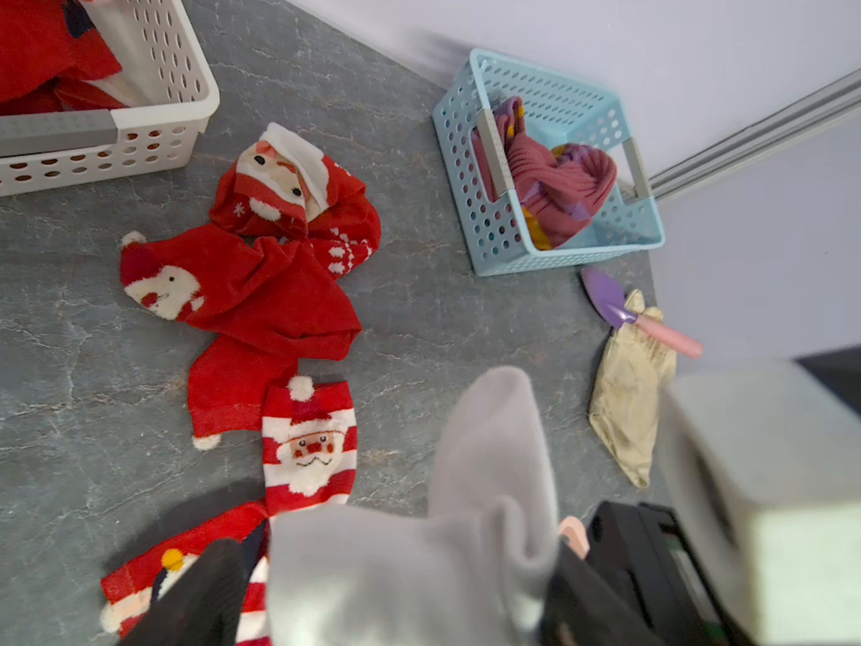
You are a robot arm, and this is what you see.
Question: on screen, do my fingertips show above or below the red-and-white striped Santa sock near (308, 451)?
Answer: In the picture, the fingertips are below the red-and-white striped Santa sock near (308, 451).

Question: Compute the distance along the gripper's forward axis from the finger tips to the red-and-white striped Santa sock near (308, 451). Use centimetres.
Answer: Around 17.8 cm to go.

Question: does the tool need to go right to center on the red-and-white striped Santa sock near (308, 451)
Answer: no

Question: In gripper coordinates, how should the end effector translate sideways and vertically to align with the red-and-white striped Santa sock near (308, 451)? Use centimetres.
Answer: Move the gripper 5.1 cm left and 13.1 cm down.

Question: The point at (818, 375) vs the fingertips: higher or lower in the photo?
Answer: In the photo, the point at (818, 375) appears higher than the fingertips.

